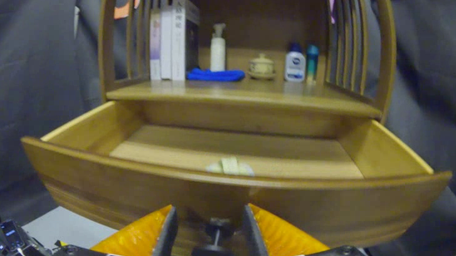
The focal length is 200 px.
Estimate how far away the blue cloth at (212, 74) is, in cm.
54.0
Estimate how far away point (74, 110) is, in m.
0.968
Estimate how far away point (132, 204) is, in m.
0.159
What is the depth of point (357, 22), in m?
0.326
